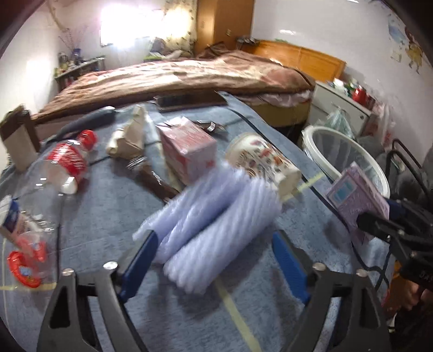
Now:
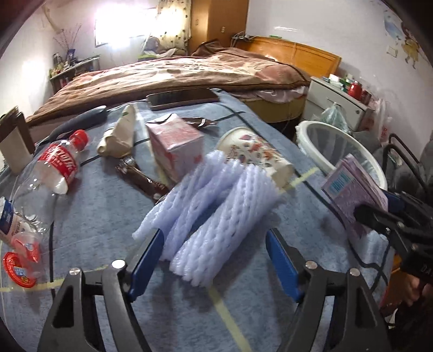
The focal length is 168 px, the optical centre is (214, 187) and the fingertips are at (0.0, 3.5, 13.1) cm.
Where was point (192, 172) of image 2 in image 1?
[203, 177]
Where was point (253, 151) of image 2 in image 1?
[264, 157]
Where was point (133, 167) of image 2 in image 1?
[144, 169]
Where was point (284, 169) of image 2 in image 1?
[293, 175]
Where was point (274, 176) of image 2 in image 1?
[283, 182]
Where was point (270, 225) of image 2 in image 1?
[278, 229]
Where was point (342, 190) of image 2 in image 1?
[346, 199]
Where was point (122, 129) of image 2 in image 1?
[133, 131]
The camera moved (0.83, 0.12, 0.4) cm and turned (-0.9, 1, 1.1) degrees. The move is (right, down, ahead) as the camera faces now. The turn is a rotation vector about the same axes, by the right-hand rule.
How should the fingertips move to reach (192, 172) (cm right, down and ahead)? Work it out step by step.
Same point in image 1: (203, 177)
Lens distortion: small
Without the rotation = (203, 177) rotated by (0.9, -1, -1.1) degrees = (200, 175)
Parallax in x = 200 - 192 = 8 px, too small to triangulate
Depth ≈ 14.8 cm
Right of the camera = (x - centre x) · depth / focal length = (192 - 214) · 14.8 / 168 = -1.9 cm
Down from the camera = (y - centre y) · depth / focal length = (172 - 187) · 14.8 / 168 = -1.3 cm
From the fingertips = (right, down, depth) - fingertips = (-1.9, -1.3, 14.8) - (0.0, 3.5, 13.1) = (-1.9, -4.8, 1.7) cm
Would the fingertips close on that exact spot? no
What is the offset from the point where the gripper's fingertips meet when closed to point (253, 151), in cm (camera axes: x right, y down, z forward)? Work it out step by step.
Same point in image 1: (264, 157)
Lens distortion: small
Without the rotation = (264, 157) rotated by (0.9, -1, -1.1) degrees = (260, 154)
Parallax in x = 260 - 253 = 7 px, too small to triangulate
Depth ≈ 17.6 cm
Right of the camera ≈ 4.3 cm
Down from the camera ≈ -3.9 cm
From the fingertips = (right, down, depth) - fingertips = (4.3, -3.9, 17.6) - (0.0, 3.5, 13.1) = (4.3, -7.4, 4.5) cm
Would the fingertips close on that exact spot? no
